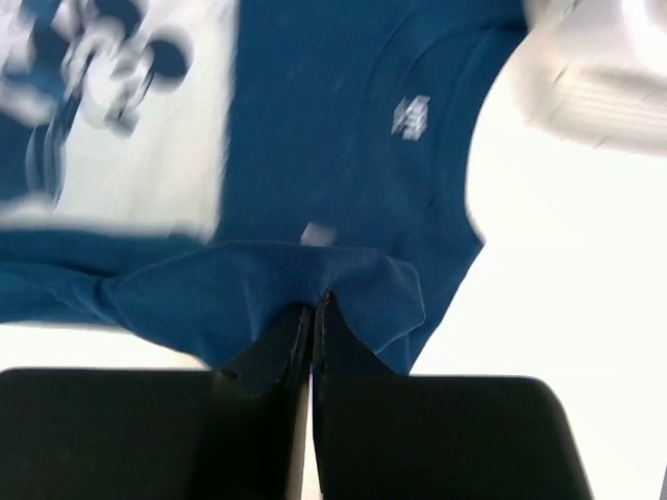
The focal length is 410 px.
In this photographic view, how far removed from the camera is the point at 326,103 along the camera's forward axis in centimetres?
25.4

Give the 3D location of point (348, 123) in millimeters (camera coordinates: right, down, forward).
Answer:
(9, -85, 259)

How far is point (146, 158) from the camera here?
239 millimetres

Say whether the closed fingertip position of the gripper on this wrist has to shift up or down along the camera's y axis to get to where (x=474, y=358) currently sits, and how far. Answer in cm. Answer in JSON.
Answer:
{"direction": "down", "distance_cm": 6.1}

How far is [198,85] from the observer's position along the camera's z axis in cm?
23.8

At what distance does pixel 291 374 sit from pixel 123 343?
8.52 inches

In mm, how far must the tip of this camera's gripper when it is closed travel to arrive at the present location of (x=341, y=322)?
39

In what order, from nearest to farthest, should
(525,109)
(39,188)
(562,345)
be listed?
(39,188), (525,109), (562,345)

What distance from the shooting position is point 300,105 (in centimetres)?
25.1

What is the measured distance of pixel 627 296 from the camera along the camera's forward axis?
0.33 metres

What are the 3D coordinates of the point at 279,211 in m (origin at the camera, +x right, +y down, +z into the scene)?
(-0.034, -0.028, 0.260)

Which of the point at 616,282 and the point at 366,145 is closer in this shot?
the point at 366,145

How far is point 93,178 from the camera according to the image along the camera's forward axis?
234 mm

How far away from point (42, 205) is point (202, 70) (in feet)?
0.40

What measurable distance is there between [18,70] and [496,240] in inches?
12.23

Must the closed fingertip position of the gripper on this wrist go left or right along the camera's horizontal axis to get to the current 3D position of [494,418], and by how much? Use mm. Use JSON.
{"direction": "right", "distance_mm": 19}

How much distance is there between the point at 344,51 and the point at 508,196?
150 mm

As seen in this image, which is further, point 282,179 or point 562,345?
point 562,345

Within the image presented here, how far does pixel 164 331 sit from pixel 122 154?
0.350 feet

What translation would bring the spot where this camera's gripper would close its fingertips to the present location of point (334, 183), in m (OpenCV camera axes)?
(0.006, -0.063, 0.113)

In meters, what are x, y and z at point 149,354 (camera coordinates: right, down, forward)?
(-0.117, 0.063, 0.258)

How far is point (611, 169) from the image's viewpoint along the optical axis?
1.001ft

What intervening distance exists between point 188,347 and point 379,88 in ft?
0.63

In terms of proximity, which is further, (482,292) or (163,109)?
(482,292)

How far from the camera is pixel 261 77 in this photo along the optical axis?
0.24 m

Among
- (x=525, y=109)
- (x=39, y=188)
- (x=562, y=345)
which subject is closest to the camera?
(x=39, y=188)

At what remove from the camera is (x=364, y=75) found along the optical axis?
0.26m
